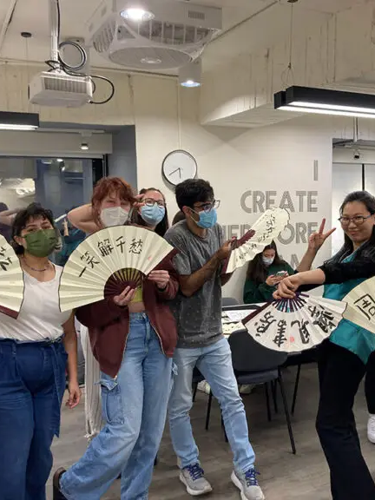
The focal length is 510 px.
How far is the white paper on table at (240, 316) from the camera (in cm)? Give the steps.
Edge pixels: (223, 311), (255, 309)
Actual size ≈ 26.6 cm
Size in pixels = √((255 − 223)² + (311 − 309)²) = 32 px
Depth = focal length × actual size ÷ size in pixels = 510 × 26.6 ÷ 32 = 423.9 cm
